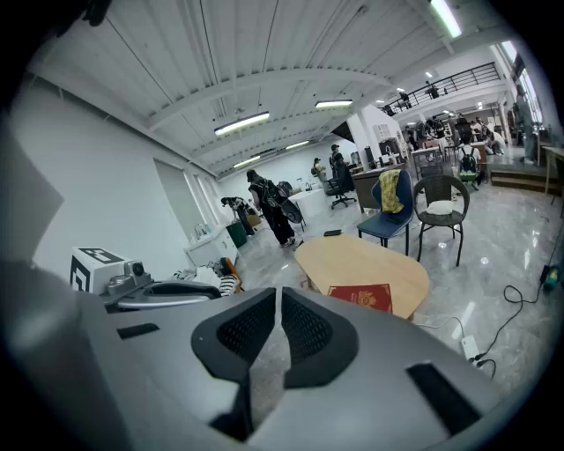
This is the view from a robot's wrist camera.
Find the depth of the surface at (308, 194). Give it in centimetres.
344.8 cm.
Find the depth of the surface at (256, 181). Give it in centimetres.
213.2 cm.
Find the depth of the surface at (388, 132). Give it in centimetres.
349.8 cm.
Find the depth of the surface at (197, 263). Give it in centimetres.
174.2 cm.
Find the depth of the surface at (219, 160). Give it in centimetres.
453.8 cm.
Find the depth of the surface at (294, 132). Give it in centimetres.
457.6 cm.
